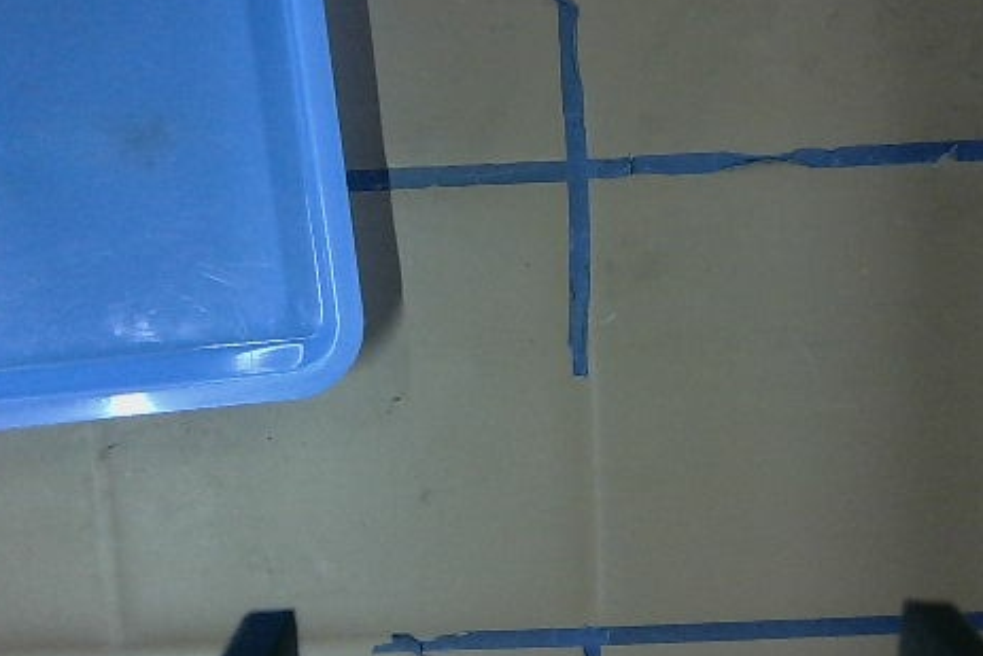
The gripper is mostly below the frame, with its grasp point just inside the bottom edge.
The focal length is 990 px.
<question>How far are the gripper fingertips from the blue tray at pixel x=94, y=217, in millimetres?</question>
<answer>399 millimetres</answer>
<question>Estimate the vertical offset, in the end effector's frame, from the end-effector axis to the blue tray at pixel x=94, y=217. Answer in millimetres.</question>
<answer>48 millimetres up</answer>
